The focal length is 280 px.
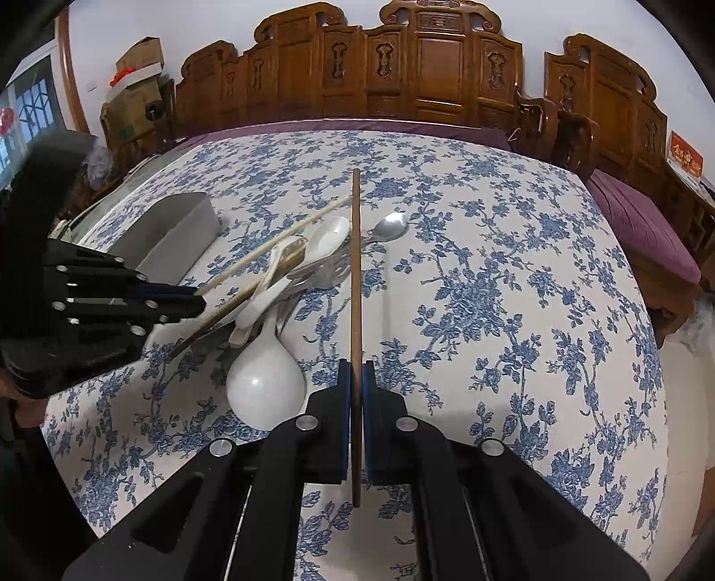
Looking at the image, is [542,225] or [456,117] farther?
[456,117]

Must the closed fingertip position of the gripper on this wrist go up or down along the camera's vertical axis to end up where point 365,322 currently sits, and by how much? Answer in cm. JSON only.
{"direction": "up", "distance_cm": 2.1}

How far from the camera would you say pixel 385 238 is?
0.906 feet

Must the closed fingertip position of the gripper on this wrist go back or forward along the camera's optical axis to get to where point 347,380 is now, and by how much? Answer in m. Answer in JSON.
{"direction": "back", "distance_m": 0.021}

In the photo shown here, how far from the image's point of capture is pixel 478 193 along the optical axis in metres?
0.34

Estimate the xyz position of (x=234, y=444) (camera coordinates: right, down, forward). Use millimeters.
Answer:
(-36, 42, 68)

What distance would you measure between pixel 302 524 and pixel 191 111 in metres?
2.14

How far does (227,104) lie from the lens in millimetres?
1200

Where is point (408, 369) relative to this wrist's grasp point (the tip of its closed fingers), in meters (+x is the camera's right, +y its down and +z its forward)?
(0.036, 0.012, 0.059)

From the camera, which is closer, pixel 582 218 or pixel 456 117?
pixel 582 218

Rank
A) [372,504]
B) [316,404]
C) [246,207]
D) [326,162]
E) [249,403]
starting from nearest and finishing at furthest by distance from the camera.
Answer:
[316,404]
[372,504]
[249,403]
[246,207]
[326,162]

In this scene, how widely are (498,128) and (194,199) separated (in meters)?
1.13

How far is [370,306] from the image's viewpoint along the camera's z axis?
0.23m

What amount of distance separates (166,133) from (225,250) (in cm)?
193.6

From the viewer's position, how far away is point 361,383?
0.11 metres

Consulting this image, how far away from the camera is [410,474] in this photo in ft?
0.22

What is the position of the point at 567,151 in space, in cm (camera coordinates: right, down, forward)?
(59.6, -42.4, 51.4)

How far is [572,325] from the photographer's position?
7.66 inches

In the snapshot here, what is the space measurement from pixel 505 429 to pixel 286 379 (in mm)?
152

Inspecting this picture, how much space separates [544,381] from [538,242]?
0.18m

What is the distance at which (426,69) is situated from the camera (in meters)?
0.82

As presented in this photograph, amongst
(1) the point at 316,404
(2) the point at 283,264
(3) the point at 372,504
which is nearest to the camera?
(1) the point at 316,404

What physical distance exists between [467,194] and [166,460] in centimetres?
44.3

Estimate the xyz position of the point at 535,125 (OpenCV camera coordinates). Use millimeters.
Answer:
(485, -474, 509)

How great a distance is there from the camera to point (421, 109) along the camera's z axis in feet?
3.07

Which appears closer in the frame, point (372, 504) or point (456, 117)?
point (372, 504)

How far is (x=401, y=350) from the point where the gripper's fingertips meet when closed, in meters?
0.08
